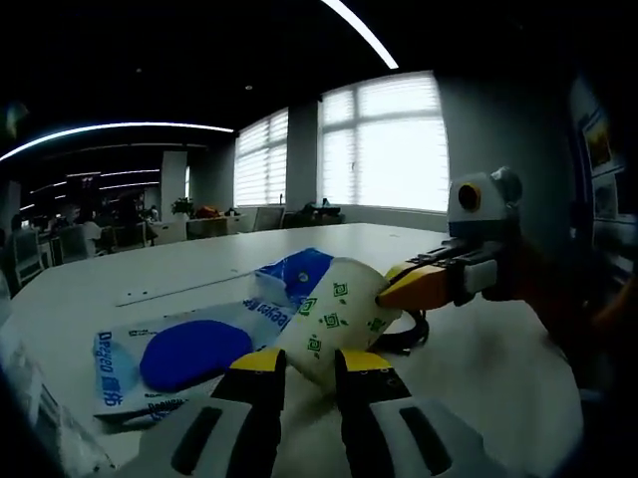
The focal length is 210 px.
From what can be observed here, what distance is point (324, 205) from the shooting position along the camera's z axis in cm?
259.0

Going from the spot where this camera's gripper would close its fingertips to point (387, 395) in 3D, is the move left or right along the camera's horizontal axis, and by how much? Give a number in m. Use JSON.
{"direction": "right", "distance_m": 0.030}

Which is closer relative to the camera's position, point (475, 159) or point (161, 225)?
point (475, 159)

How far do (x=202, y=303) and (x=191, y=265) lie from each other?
0.240 meters

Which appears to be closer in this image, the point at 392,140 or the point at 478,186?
the point at 478,186

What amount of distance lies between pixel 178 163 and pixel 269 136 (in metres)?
2.752

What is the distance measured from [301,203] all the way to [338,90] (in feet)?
6.230

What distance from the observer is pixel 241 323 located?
209 millimetres

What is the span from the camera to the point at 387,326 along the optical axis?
0.482 ft

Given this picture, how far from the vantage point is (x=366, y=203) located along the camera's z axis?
253.7cm

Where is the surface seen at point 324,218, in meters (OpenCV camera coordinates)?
(0.101, -0.391, 2.520)

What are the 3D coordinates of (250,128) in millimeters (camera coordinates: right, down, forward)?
(-1402, -2625, 3838)

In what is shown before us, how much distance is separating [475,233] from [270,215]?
8.510 feet

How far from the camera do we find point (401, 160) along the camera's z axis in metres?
2.142

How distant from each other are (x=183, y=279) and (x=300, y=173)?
2.962m

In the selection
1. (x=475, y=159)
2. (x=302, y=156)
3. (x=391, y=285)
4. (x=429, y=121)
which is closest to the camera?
(x=391, y=285)

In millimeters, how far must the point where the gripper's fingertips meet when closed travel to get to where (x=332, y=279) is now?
41

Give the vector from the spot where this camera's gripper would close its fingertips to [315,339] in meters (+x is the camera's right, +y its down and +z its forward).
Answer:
(0.002, 0.005, 0.002)

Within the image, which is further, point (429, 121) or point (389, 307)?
point (429, 121)

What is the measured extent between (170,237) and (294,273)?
294.7 cm

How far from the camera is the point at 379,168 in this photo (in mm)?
2342

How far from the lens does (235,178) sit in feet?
13.991

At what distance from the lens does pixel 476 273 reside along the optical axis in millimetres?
124

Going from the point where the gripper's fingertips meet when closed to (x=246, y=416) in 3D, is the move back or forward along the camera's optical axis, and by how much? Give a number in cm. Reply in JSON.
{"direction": "back", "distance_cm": 7.6}

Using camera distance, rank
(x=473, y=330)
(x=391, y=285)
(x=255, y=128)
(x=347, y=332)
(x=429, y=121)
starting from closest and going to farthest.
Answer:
(x=347, y=332) < (x=391, y=285) < (x=473, y=330) < (x=429, y=121) < (x=255, y=128)

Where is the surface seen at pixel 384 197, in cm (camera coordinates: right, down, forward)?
(81.0, -63.6, 236.6)

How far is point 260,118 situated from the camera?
3567 mm
